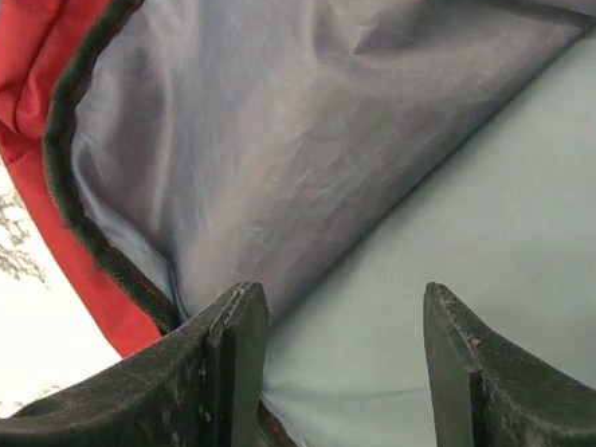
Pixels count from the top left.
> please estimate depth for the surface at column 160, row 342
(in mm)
about 106 mm
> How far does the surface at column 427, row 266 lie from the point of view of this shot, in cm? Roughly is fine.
about 25 cm
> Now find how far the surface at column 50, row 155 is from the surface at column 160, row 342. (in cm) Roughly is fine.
about 18 cm
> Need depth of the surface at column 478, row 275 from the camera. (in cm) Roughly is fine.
about 24 cm
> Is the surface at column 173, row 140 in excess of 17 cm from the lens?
yes
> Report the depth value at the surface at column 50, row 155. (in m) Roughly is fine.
about 0.26 m
